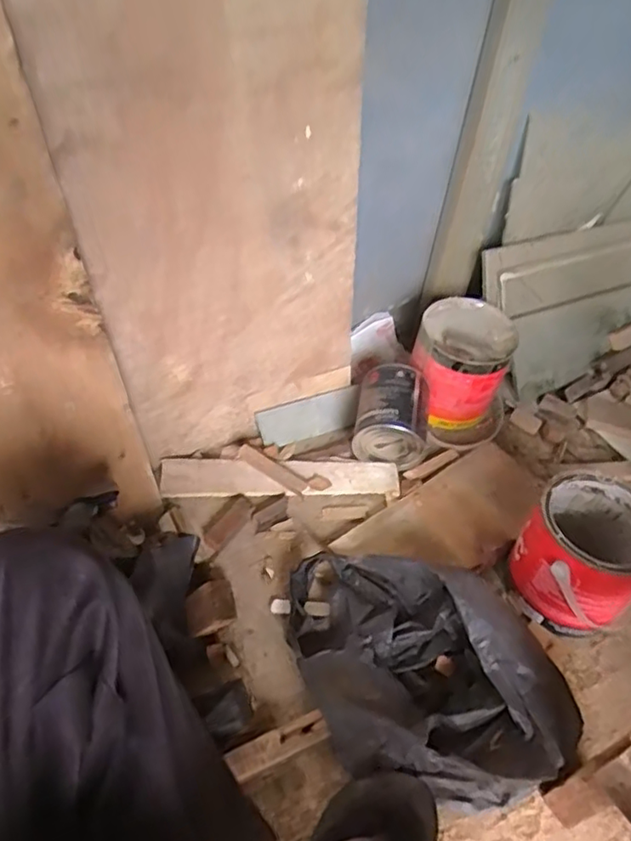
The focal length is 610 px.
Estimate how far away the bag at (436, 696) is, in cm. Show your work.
Edges: (302, 679), (565, 679)
Physical span ≈ 29.8 cm
Span in pixels = 565 − 302 = 263 px
Depth = focal length × physical span / span in pixels = 610 × 29.8 / 263 = 69.1 cm
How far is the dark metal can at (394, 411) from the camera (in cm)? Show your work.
Edges: (398, 363), (399, 471)
Physical span ≈ 17.0 cm
Span in pixels = √((399 − 398)² + (471 − 363)²) = 108 px
Depth = focal length × physical span / span in pixels = 610 × 17.0 / 108 = 96.0 cm
